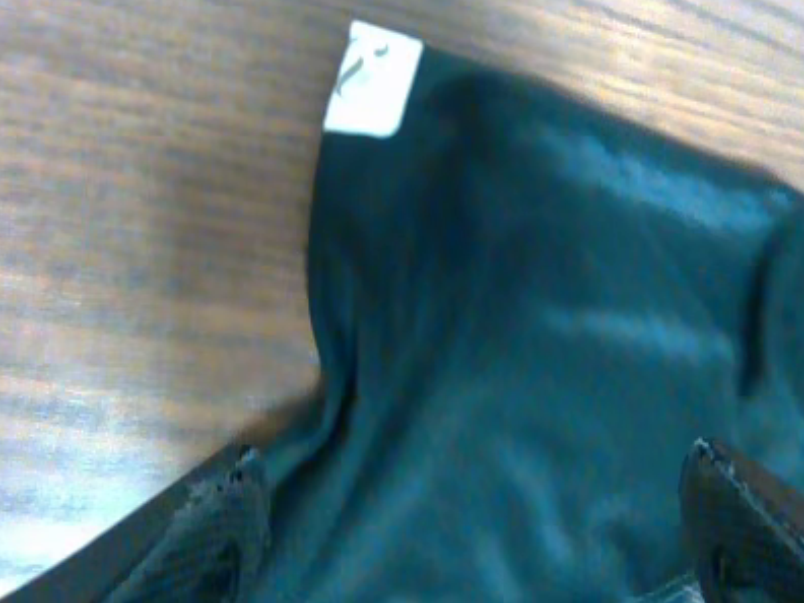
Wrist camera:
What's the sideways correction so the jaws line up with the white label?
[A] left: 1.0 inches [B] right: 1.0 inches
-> [A]
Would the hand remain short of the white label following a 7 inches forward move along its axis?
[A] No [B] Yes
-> [A]
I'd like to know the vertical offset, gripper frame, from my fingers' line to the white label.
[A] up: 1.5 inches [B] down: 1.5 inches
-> [A]
